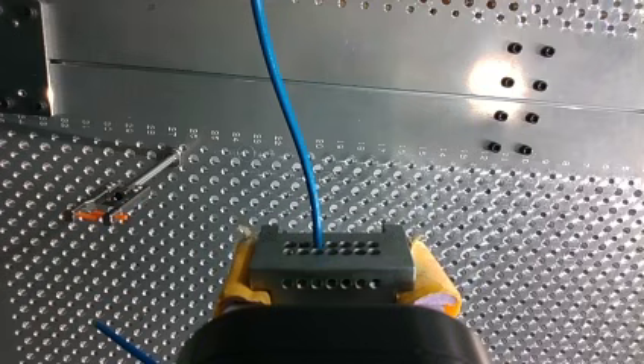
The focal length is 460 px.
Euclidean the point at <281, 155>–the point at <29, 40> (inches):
9.6
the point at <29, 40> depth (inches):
15.9
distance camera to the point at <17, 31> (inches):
15.8
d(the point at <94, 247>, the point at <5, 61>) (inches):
7.6
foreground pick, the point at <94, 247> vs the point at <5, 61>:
point at <5, 61>
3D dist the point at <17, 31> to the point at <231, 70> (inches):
7.4
